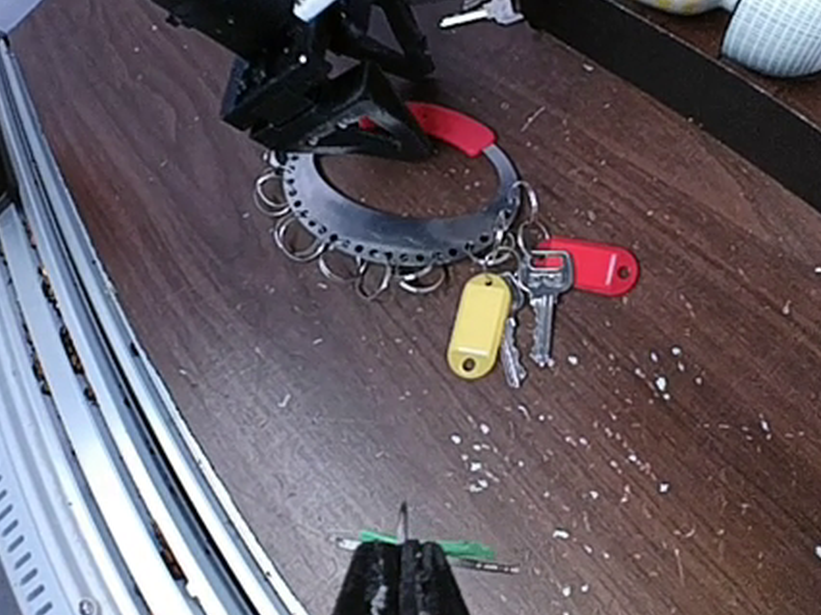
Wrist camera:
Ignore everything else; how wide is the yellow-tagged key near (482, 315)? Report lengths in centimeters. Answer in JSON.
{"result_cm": 2.2}
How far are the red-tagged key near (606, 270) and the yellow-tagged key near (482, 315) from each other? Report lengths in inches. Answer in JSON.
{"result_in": 2.3}
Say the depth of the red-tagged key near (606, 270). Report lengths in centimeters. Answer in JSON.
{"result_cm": 28.5}
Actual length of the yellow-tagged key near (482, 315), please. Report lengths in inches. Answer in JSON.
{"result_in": 1.9}
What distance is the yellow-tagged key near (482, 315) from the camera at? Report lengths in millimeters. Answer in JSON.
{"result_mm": 291}
